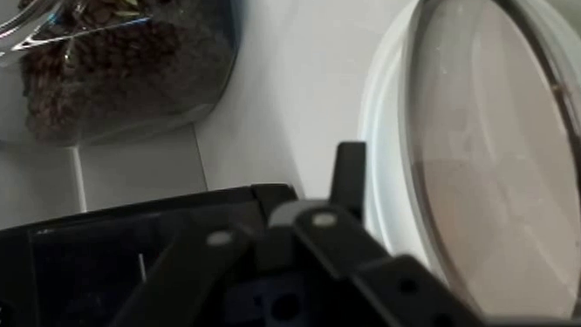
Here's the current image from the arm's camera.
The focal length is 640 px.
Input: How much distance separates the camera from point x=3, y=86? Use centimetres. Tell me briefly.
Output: Seen from the camera, point x=3, y=86 lies at a depth of 48.6 centimetres.
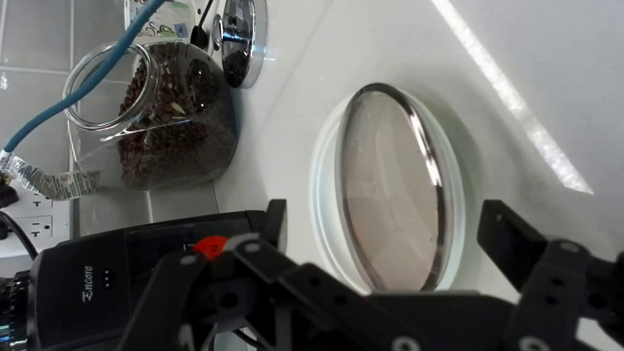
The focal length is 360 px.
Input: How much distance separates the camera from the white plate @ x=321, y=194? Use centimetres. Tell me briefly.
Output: Seen from the camera, the white plate @ x=321, y=194 lies at a depth of 28.8 centimetres.
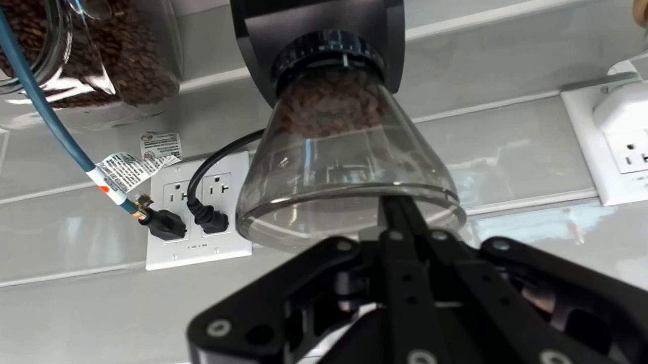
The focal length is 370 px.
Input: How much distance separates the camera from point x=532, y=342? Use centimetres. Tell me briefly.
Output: Seen from the camera, point x=532, y=342 lies at a depth of 7.3 centimetres.
